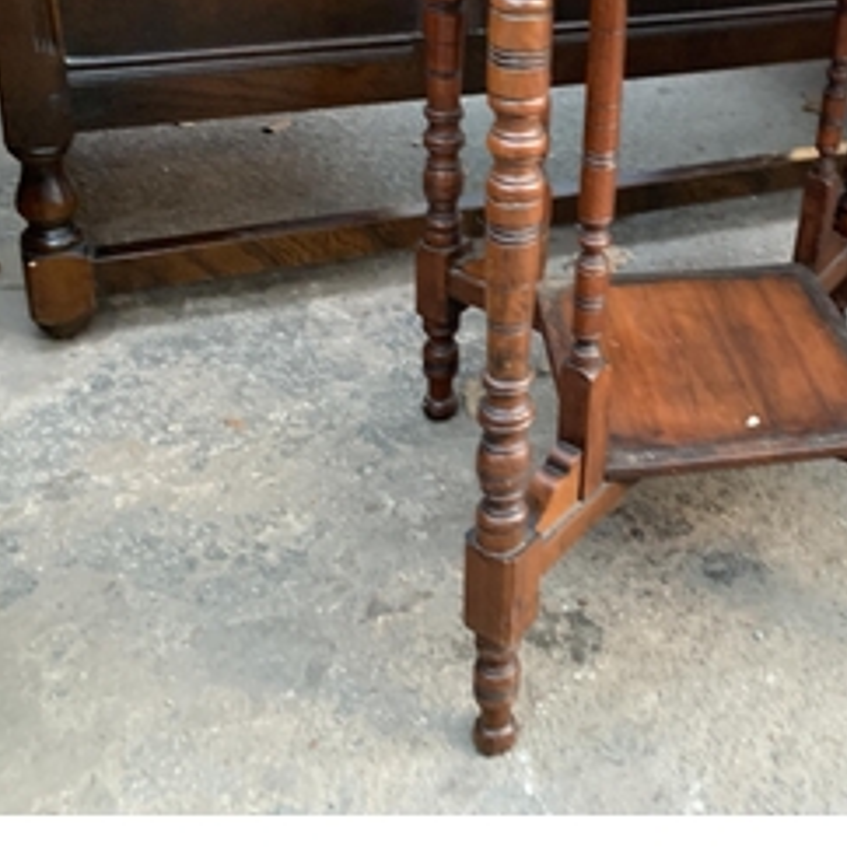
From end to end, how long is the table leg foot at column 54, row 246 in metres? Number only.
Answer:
0.18
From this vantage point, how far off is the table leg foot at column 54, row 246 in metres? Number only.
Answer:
1.92
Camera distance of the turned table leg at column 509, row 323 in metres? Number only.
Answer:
1.45
